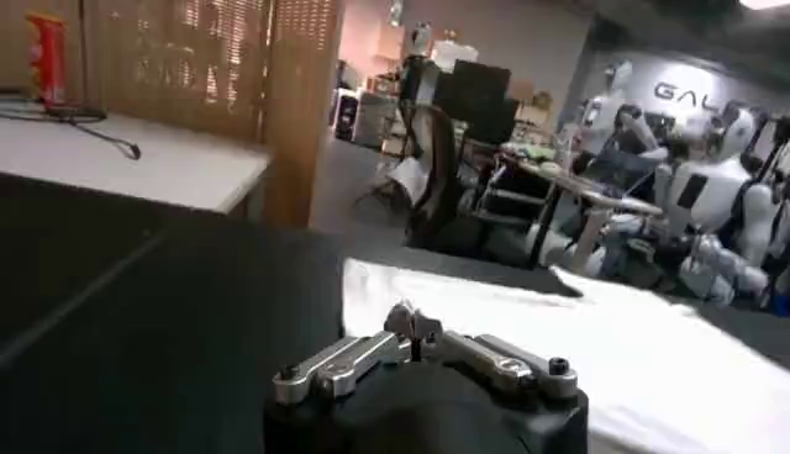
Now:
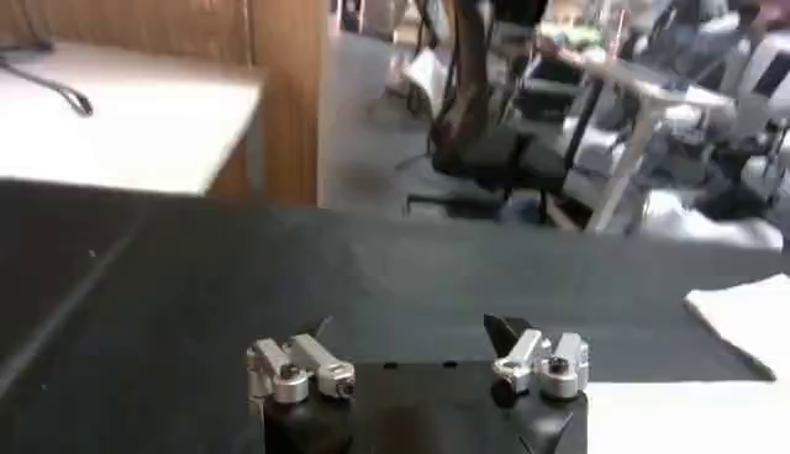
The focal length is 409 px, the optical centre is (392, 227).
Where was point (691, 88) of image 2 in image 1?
[625, 196]
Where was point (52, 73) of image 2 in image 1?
[107, 132]
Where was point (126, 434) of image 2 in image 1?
[174, 324]
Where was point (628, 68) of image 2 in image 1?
[575, 179]
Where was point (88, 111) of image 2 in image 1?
[137, 156]
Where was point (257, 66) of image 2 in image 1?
[265, 144]
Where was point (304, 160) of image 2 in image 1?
[295, 224]
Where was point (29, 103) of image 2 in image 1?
[90, 149]
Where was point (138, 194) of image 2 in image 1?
[177, 208]
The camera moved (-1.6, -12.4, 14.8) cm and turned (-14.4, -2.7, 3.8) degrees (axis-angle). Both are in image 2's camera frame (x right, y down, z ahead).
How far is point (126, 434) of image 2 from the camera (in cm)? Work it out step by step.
Same point in image 1: (174, 324)
Lens distortion: small
Corrected for the turn = (174, 324) rotated by (14.4, 2.7, -3.8) degrees = (208, 231)
Disparity in y = 231 - 434 = -203 px
Pixels from centre = 231 - 227 = 4 px
Depth = (focal length × move down - pixels from centre × move ahead) / disparity = (409 × (-12.4) - 4 × 14.8) / (-203) = (-5071.6 - 59.2) / (-203) = -5130.8 / (-203) = 25.3 cm
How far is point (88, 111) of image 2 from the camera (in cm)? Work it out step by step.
Same point in image 1: (137, 156)
Lens distortion: small
Corrected for the turn = (137, 156) rotated by (14.4, 2.7, -3.8) degrees = (138, 65)
Disparity in x = 138 - 88 = 50 px
Pixels from centre = 138 - 392 = -254 px
Depth = (focal length × move right - pixels from centre × move ahead) / disparity = (409 × (-1.6) - (-254) × 14.8) / 50 = (-654.4 - (-3759.2)) / 50 = 3104.8 / 50 = 62.1 cm
